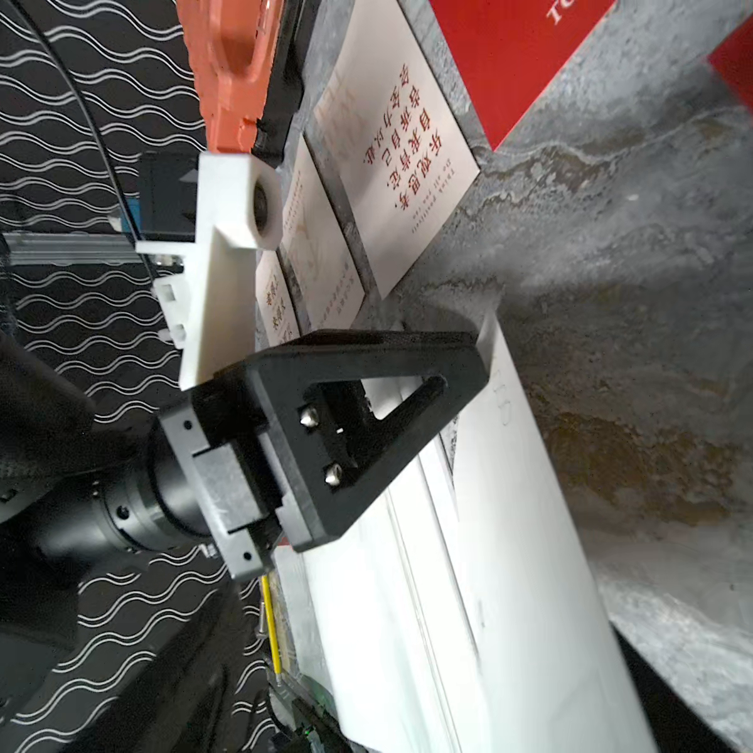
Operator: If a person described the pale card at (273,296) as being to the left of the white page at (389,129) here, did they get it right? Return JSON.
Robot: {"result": "yes"}
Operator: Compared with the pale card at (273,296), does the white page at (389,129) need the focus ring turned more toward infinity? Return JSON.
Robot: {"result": "no"}
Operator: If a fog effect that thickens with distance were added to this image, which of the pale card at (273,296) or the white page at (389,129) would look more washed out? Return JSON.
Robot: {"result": "the pale card"}
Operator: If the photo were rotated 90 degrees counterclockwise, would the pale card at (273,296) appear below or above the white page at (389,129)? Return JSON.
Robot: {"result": "below"}
